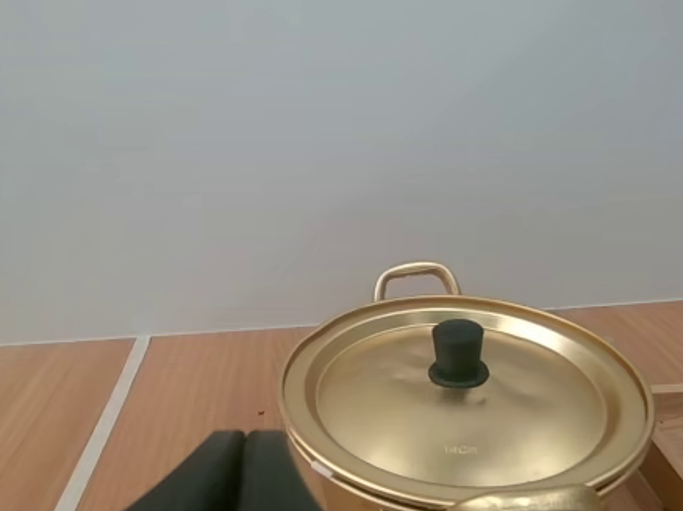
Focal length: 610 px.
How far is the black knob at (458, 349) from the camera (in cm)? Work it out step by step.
Real size ≈ 3.1 cm
Opposite edges: (458, 319), (458, 386)
Apparent size = 386 − 319 = 67 px
Distance = focal length × real size / apparent size = 610 × 3.1 / 67 = 28.2 cm
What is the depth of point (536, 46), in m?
0.411
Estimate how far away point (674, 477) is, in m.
0.293
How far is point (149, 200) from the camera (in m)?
0.458
